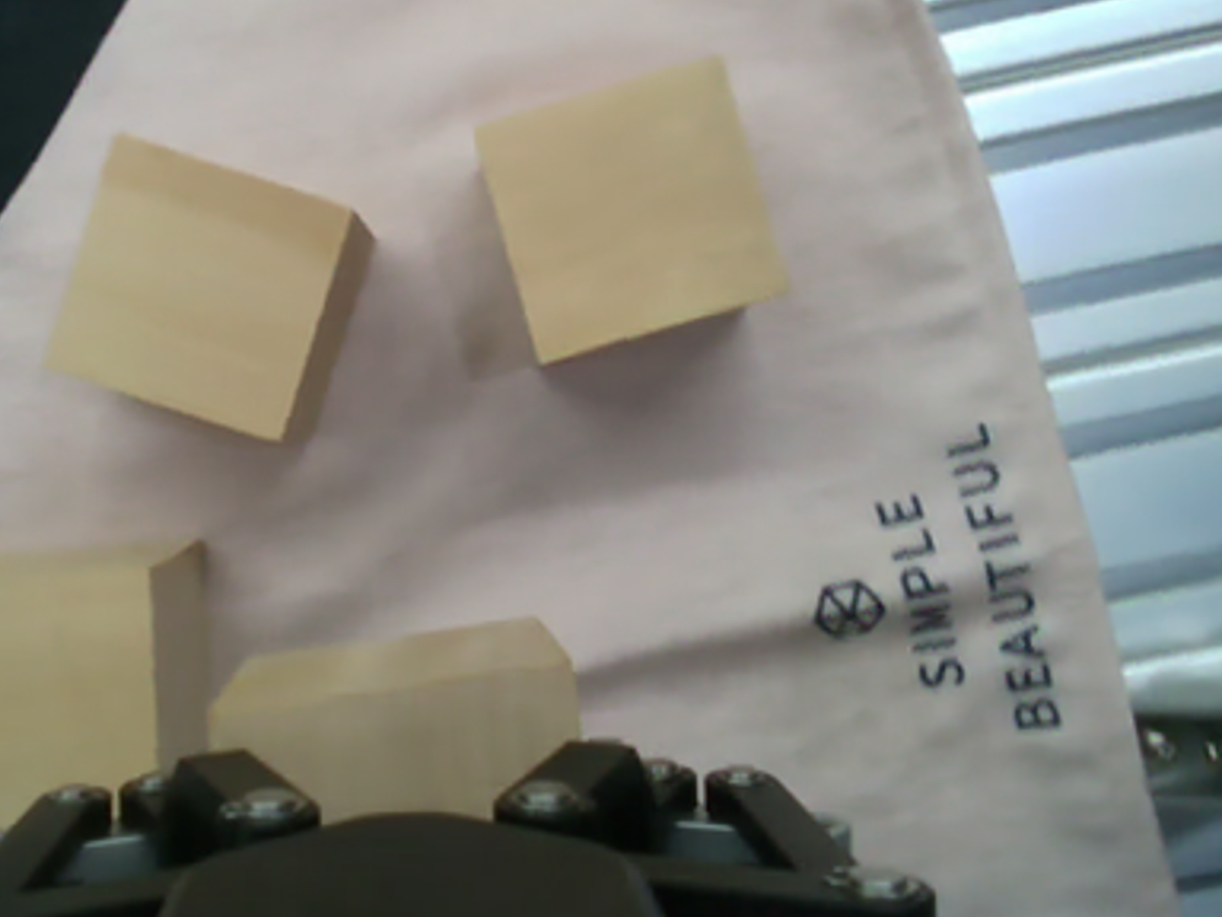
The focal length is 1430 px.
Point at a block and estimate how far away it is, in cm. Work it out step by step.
Position in the image: (625, 189)
Edges: (508, 246), (755, 174)
Apparent size = √((755 - 508)² + (246 - 174)²) = 257 px
Real size ≈ 5.9 cm
Depth = focal length · real size / apparent size = 1430 · 5.9 / 257 = 32.8 cm
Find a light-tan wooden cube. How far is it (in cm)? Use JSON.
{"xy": [52, 638], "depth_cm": 33.9}
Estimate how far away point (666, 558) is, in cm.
38.6
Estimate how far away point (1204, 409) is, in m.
0.383
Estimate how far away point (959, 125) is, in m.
0.377
